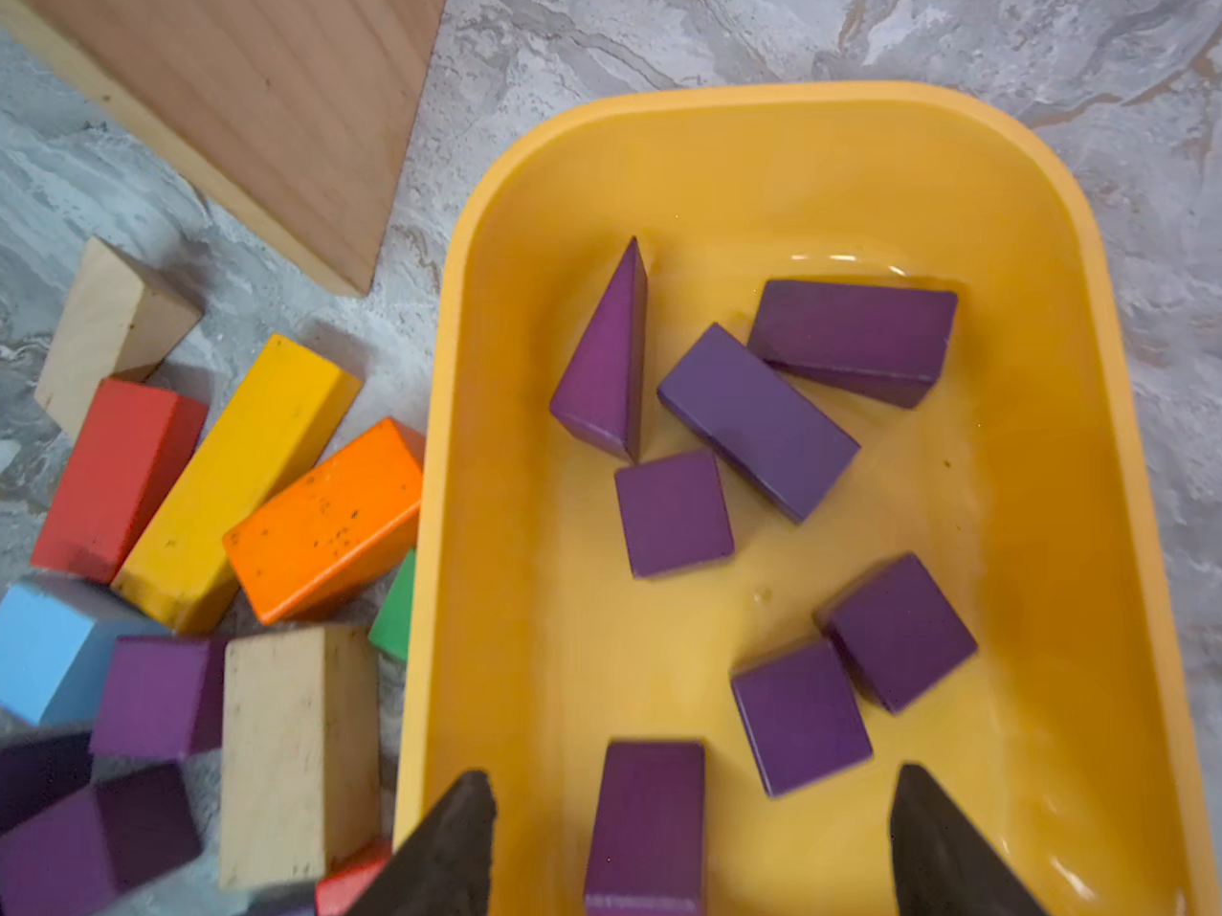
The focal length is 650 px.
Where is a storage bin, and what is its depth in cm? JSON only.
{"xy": [520, 572], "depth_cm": 19.0}
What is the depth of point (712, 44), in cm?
25.6
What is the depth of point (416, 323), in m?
0.235
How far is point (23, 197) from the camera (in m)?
0.256
